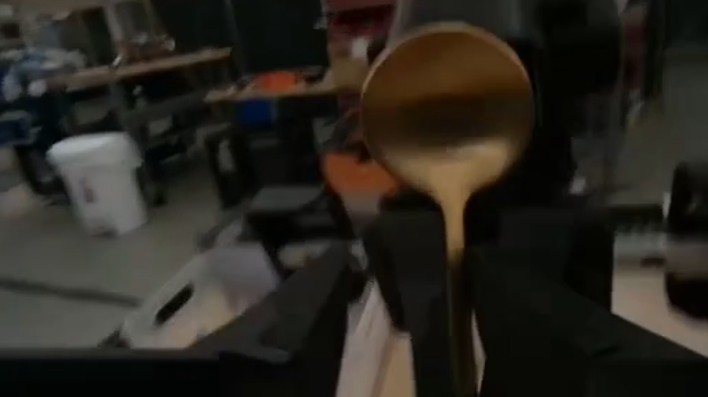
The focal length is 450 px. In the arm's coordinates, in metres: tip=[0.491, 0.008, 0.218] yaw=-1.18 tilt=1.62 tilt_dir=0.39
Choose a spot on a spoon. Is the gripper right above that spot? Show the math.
Spoon: at (446, 89)
Going straight down, the gripper lands at: (422, 320)
Offset right in the image ≈ 0.011 m
Offset up in the image ≈ 0.022 m
Image right, in the arm's axes = (cos(yaw), sin(yaw)) = (cos(-1.18), sin(-1.18)) = (0.381, -0.925)
Image up, in the arm's axes = (-sin(yaw), cos(yaw)) = (0.925, 0.381)
Move = offset right × image right + offset up × image up = 0.011 × (0.381, -0.925) + 0.022 × (0.925, 0.381) = (0.025, -0.002) m
Target = tip + move = (0.491, 0.008) + (0.025, -0.002) = (0.516, 0.006) m
Length of the move = √(0.025² + (-0.002)²) = 0.025 m
Lined up (within 0.02 m)? 0.025 ≥ 0.02, so no
